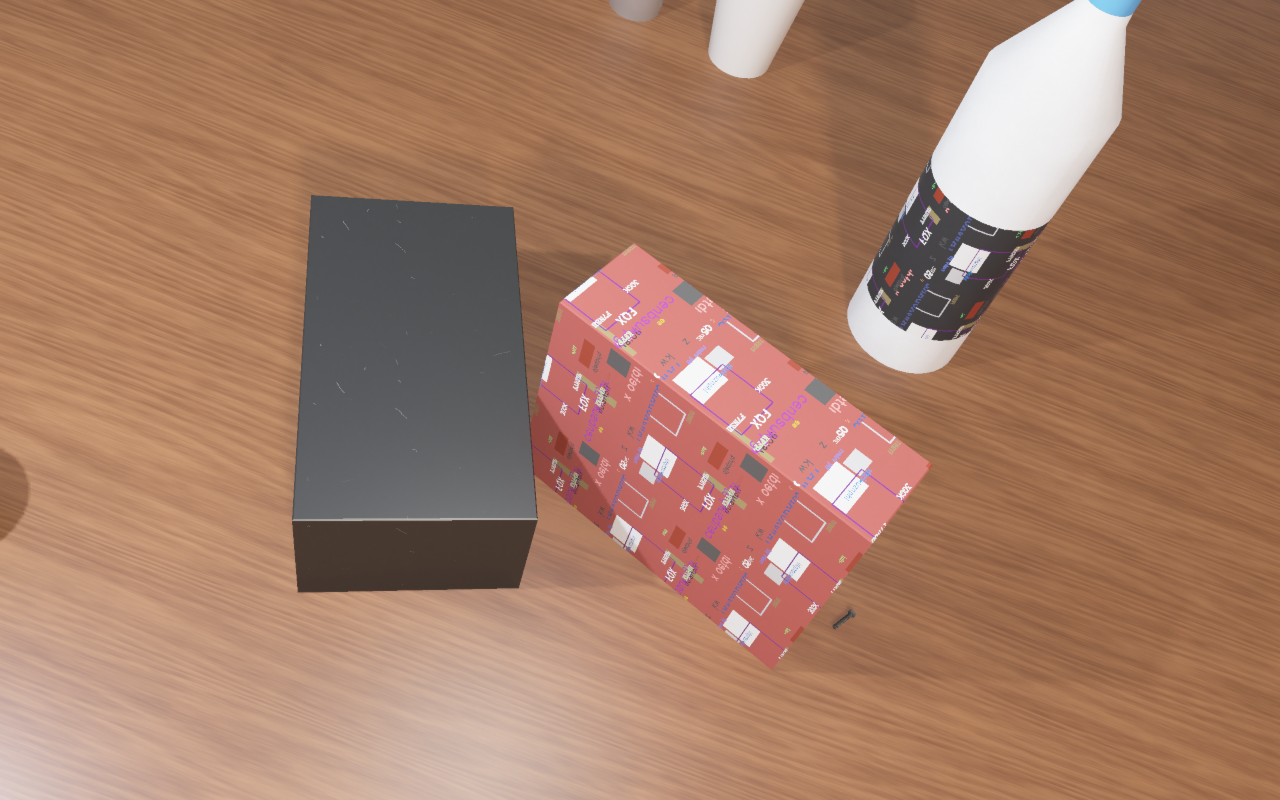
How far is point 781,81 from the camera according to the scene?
1.009 m

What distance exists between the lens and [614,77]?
964 millimetres

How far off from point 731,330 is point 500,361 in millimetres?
142

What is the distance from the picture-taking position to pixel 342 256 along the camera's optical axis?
680 millimetres

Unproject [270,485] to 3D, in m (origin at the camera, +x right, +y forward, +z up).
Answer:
(-0.222, 0.679, -0.051)

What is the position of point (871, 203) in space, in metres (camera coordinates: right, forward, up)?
(0.193, 0.940, 0.164)

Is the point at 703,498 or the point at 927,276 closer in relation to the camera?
the point at 703,498

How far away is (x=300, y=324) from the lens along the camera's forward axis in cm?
75.0

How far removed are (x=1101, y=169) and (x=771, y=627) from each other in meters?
0.620

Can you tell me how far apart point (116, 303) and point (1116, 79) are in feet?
2.065

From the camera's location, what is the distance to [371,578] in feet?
2.098

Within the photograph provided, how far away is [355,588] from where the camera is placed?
64.7 cm

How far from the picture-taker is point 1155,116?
1.101m

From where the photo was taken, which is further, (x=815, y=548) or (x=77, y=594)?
(x=77, y=594)

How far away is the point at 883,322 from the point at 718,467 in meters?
0.278

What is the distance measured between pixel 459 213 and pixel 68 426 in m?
0.267

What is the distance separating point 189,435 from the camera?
2.252 feet

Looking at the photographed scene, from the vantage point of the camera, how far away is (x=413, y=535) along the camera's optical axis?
60.3 cm

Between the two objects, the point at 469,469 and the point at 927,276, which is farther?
the point at 927,276

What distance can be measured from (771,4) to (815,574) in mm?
535

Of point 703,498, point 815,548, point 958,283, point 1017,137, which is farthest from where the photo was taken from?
point 958,283

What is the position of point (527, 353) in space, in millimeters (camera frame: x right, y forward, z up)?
(-77, 776, 32)

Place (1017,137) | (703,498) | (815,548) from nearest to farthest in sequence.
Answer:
1. (815,548)
2. (703,498)
3. (1017,137)
